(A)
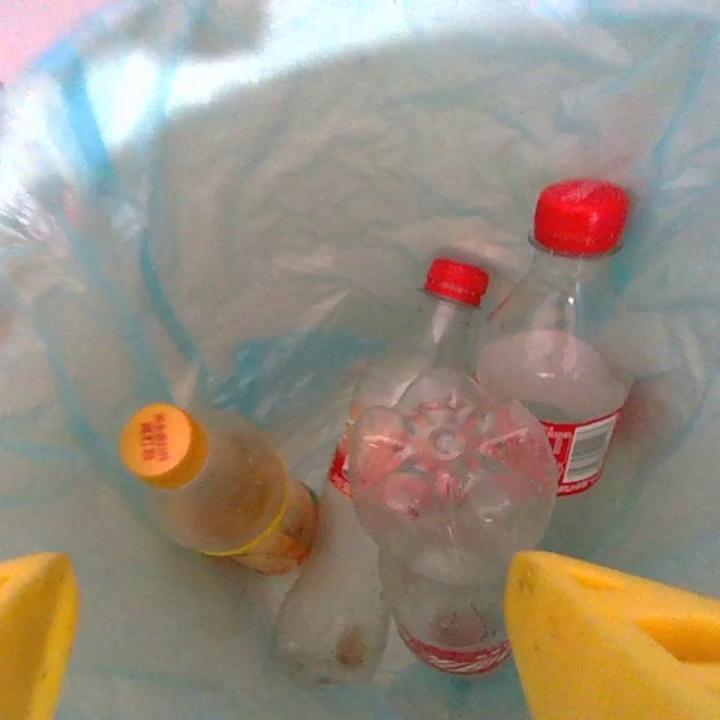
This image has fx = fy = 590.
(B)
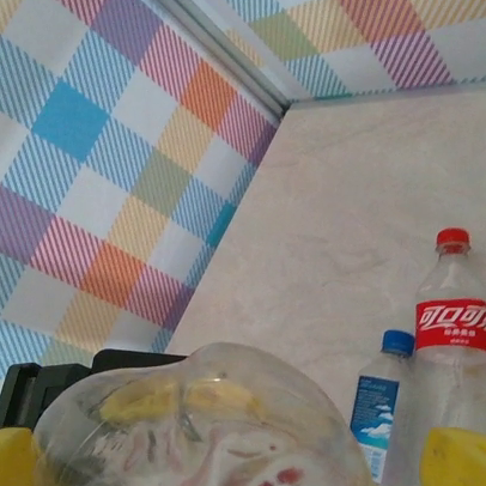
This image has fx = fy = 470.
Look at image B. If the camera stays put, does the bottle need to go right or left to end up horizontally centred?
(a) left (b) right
(a)
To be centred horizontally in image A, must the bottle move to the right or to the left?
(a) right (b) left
(a)
